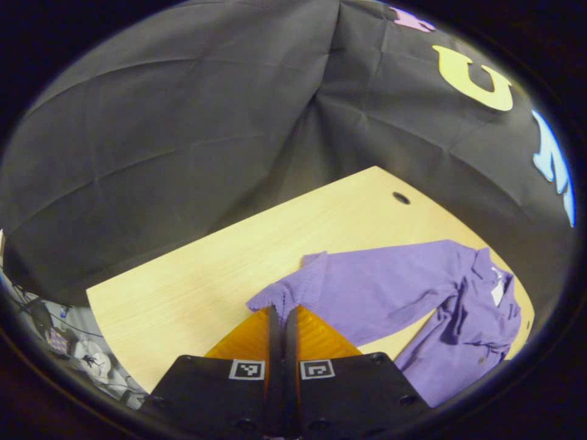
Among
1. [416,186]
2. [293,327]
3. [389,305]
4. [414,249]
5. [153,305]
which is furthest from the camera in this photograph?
[416,186]

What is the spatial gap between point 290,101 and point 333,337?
3.137 feet

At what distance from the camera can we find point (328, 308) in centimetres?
20.9

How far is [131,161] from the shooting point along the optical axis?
1.493ft

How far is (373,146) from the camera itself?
69.2 cm

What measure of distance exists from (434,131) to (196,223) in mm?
1078

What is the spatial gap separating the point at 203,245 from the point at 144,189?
0.551 m

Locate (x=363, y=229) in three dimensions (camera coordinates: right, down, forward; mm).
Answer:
(131, 19, 347)

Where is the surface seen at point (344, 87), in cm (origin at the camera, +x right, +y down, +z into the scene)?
(23.4, -65.6, 64.7)

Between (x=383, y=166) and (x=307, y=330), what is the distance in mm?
755

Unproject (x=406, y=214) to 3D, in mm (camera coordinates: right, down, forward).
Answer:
(279, -18, 426)

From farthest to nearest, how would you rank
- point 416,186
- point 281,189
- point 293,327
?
point 281,189 > point 416,186 > point 293,327

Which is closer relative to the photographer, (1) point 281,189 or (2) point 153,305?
(2) point 153,305

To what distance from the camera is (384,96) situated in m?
0.549

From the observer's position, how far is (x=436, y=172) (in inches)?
20.67

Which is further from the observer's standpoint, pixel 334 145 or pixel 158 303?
pixel 334 145

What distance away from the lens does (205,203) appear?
0.812 metres

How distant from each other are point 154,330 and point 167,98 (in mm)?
694

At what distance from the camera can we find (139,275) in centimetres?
17.6

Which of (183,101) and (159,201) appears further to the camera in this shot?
(159,201)

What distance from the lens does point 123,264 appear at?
0.626 m

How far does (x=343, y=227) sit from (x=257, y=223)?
15.2 centimetres

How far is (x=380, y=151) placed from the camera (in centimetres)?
67.9
